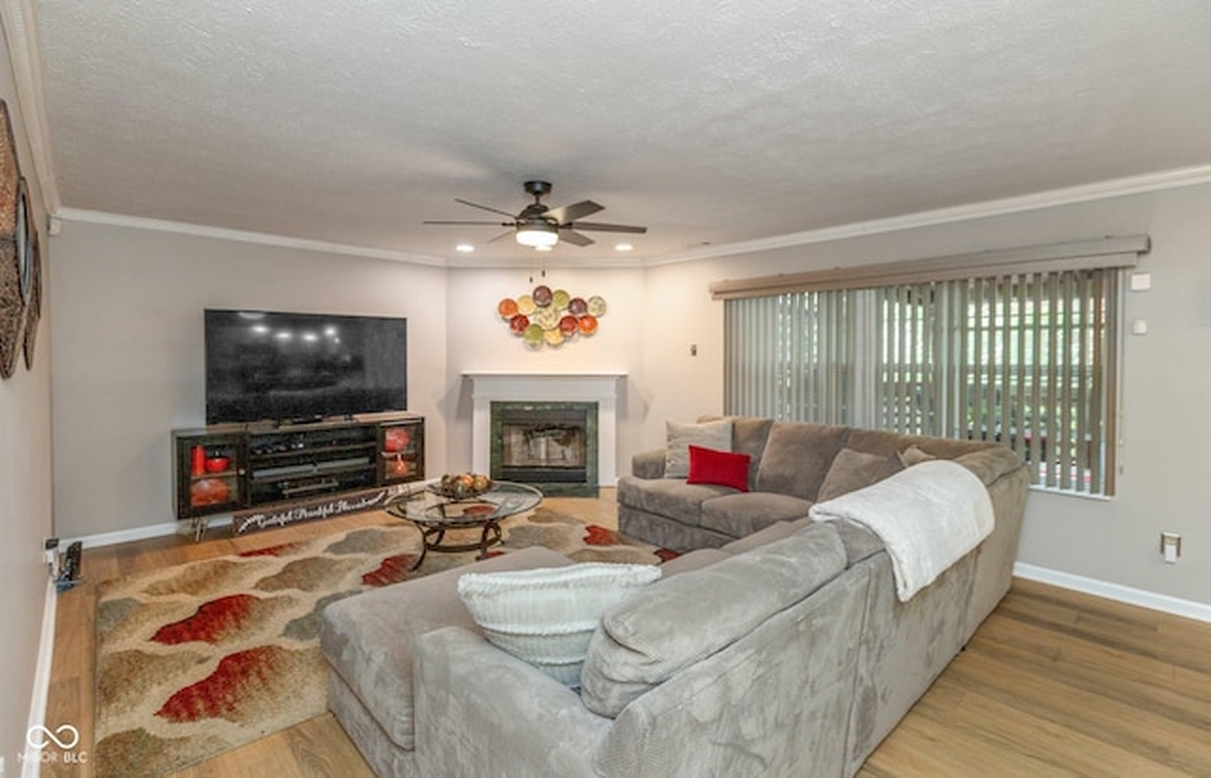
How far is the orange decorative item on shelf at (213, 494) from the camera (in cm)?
464.5
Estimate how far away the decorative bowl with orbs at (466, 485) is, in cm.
393.8
